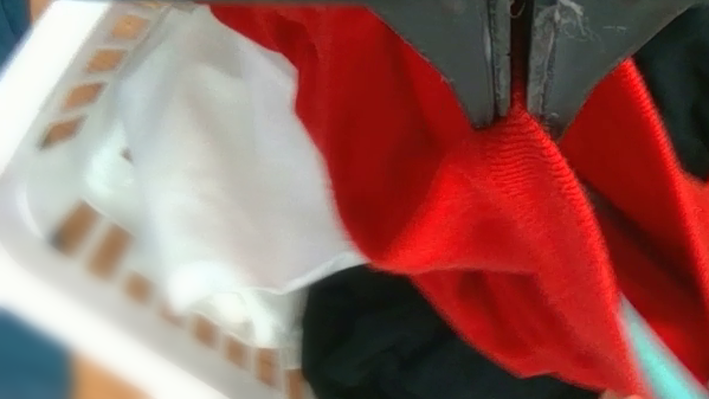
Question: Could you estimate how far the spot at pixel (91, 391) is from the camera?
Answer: 513 millimeters

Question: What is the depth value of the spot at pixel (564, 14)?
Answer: 80 millimeters

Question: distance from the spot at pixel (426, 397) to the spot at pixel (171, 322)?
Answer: 134 millimeters

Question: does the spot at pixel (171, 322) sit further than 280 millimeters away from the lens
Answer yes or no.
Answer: yes

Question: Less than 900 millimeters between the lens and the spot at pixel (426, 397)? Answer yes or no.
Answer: yes

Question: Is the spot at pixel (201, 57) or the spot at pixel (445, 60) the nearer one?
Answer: the spot at pixel (445, 60)

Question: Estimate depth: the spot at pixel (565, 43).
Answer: 89 millimeters

